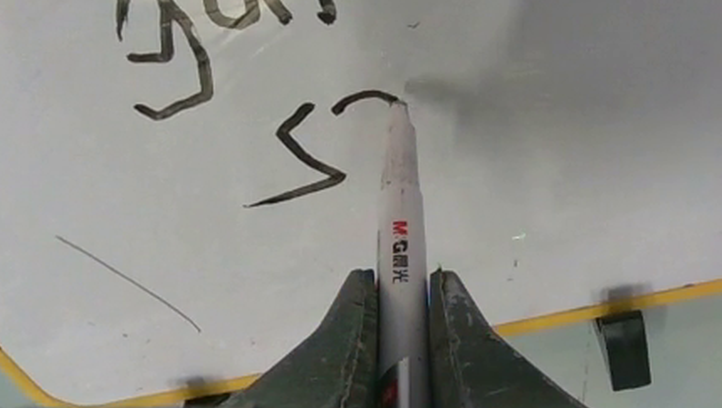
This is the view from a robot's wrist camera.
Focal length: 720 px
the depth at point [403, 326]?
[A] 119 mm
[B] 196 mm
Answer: A
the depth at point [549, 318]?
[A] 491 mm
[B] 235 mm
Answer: B
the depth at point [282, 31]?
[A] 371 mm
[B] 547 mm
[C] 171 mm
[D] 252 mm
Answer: C
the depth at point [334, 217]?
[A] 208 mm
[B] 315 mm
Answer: A
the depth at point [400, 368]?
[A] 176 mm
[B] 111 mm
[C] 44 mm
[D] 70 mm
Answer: B
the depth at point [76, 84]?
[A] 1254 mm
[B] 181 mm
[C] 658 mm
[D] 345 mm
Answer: B
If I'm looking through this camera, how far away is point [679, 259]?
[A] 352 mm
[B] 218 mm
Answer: B
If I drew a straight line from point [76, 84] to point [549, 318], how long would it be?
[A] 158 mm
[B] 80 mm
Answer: A
